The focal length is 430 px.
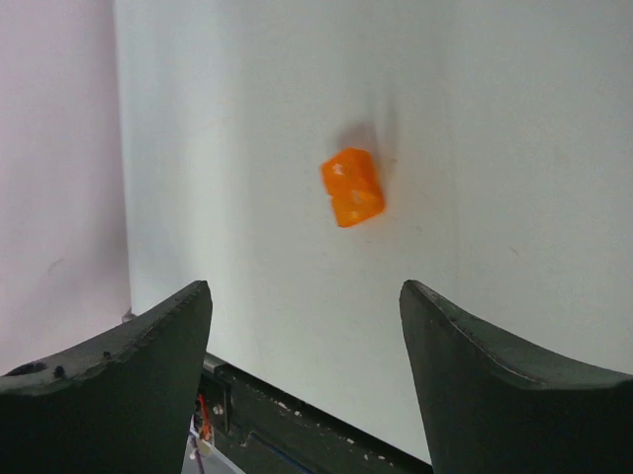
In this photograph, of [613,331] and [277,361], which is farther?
[277,361]

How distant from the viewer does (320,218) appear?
0.396 meters

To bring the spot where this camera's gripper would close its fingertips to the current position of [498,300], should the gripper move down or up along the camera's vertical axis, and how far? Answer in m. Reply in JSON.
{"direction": "down", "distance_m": 0.023}

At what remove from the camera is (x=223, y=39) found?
1.617 ft

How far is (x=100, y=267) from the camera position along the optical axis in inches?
31.69

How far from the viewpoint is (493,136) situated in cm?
27.0

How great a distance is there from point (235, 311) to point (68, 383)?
47.0 cm

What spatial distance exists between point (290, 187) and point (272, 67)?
12.3 centimetres

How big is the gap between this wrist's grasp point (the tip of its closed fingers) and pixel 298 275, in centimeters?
27.8

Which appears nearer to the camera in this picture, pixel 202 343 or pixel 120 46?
pixel 202 343

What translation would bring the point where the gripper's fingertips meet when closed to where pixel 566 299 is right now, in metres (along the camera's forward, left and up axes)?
(0.098, -0.148, -0.018)

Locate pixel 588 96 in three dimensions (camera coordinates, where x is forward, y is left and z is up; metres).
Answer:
(0.230, -0.146, 0.076)

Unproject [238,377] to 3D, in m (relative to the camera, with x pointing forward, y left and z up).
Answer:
(0.528, 0.097, -0.176)

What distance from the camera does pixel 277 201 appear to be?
17.39 inches

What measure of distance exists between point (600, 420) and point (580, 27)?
0.817 ft

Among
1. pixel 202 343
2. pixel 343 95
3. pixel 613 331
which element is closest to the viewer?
pixel 202 343

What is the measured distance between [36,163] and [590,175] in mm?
815

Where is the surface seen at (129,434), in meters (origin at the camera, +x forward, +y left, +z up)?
(0.080, 0.036, -0.038)

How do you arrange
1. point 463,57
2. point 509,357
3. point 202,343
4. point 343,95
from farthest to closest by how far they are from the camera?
point 343,95 > point 463,57 > point 202,343 > point 509,357

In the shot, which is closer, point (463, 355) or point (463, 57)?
point (463, 355)

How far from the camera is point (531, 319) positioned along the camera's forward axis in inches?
10.32

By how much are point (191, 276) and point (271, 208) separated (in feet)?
0.729

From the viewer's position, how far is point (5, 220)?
2.301 feet

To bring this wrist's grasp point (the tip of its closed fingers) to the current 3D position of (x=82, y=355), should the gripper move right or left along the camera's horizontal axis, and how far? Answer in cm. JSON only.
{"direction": "left", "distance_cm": 4.2}

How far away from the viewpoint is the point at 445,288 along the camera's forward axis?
1.001 ft

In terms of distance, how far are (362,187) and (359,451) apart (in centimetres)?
23.7

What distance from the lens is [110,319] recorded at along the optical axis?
2.692 feet
